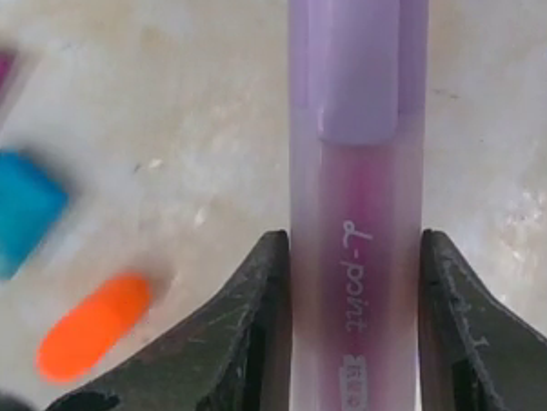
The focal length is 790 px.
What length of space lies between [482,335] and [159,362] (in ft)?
0.122

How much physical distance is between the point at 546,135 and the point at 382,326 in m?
0.111

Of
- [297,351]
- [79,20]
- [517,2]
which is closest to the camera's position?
[297,351]

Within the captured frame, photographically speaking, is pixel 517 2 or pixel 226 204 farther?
pixel 226 204

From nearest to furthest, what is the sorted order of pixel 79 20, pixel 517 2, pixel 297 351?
pixel 297 351
pixel 517 2
pixel 79 20

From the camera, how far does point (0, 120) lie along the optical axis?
0.250 metres

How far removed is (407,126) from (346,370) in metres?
0.046

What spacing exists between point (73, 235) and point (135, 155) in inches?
1.26

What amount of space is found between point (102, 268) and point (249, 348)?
0.546 ft

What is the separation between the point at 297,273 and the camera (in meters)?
0.140

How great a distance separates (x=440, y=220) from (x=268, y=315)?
13.8cm

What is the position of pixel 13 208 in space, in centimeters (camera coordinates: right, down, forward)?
(-7.4, 0.0, 24.0)

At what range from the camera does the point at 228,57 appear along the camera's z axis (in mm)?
235

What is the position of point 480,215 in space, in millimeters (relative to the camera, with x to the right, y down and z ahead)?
(62, 3, 232)

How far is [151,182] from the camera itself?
0.246 metres

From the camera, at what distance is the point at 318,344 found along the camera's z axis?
5.56 inches

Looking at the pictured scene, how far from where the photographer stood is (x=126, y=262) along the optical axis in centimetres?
25.2

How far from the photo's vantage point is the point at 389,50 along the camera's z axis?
0.394 feet

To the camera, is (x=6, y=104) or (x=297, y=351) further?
(x=6, y=104)

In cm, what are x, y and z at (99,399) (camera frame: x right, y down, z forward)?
(-1.6, 1.8, 7.8)

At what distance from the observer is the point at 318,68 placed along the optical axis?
0.402 feet

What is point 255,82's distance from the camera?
23.5cm
